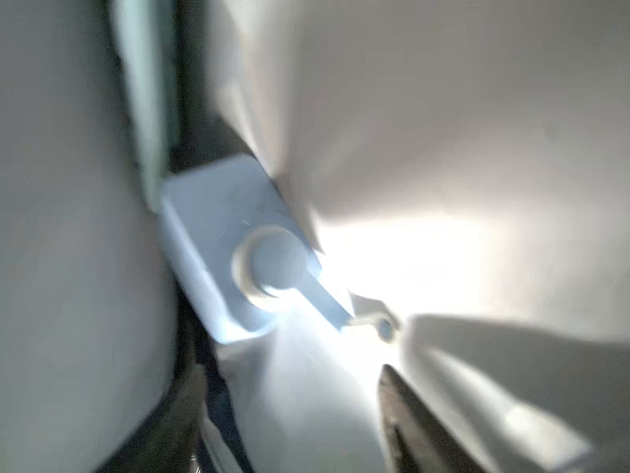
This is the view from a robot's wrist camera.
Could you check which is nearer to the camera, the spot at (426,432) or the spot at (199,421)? the spot at (426,432)
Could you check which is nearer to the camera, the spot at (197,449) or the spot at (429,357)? the spot at (429,357)
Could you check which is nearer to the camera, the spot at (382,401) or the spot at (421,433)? the spot at (421,433)
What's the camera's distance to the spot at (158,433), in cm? approx. 6 cm
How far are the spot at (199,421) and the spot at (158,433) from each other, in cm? approx. 3 cm
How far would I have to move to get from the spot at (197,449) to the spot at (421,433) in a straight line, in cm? approx. 18 cm
